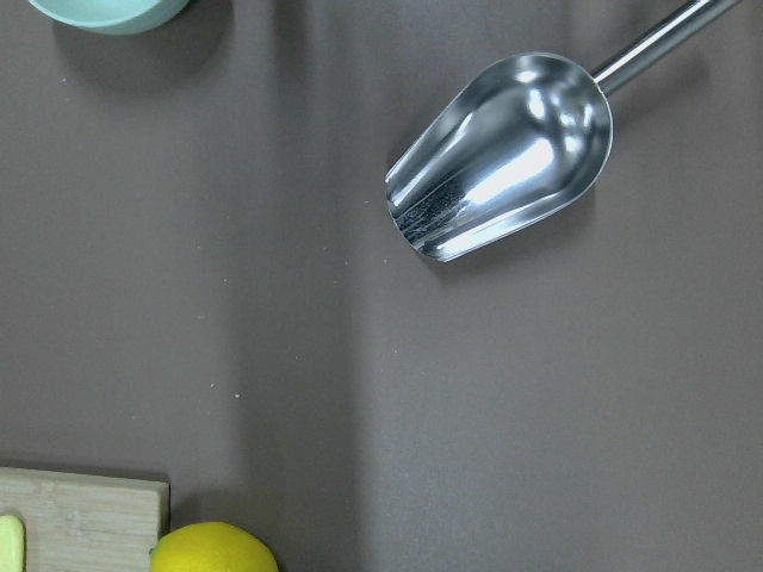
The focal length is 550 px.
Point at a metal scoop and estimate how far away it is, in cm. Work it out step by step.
Pixel: (507, 156)
Opposite edges: (510, 58), (608, 157)
Size in the image = √((608 − 510)² + (157 − 58)²) = 139 px
Physical size ≈ 8.4 cm
Distance from the camera = focal length × physical size / size in the image = 550 × 8.4 / 139 = 33.2 cm
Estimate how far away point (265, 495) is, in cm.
39.4
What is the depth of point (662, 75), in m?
0.363
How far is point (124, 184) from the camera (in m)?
0.399
